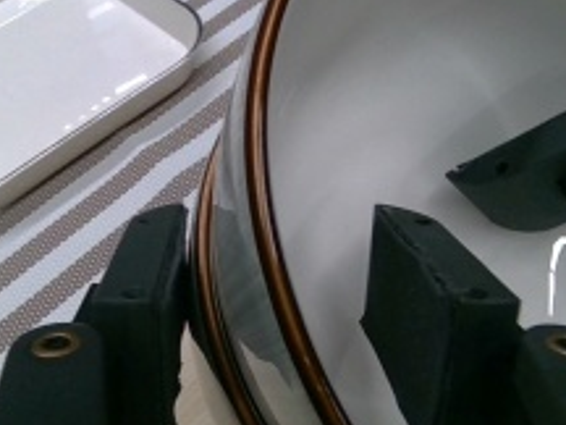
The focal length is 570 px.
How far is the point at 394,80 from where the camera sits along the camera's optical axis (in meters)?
0.12

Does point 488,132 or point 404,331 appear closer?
point 404,331

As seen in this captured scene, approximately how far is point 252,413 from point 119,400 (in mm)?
18

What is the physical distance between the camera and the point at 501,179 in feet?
0.34

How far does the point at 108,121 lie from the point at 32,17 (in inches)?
4.52

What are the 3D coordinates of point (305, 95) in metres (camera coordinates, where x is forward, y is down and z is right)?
(0.114, -0.023, 0.004)

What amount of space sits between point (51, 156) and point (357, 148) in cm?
15.0

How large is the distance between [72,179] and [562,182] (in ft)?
0.64

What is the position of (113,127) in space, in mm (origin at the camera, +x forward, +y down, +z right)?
(247, -38, -75)

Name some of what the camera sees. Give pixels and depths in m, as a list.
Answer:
- tray (24, 61): 0.284 m

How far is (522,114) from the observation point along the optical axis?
13.0 cm

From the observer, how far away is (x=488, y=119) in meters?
0.13

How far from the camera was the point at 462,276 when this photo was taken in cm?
7.6

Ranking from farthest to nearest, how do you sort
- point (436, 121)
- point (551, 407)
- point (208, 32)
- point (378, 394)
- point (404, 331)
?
point (208, 32) → point (436, 121) → point (378, 394) → point (404, 331) → point (551, 407)

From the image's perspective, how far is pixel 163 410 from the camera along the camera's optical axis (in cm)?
7.4

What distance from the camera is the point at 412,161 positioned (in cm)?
13.6

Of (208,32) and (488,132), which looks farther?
(208,32)

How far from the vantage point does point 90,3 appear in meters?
0.31
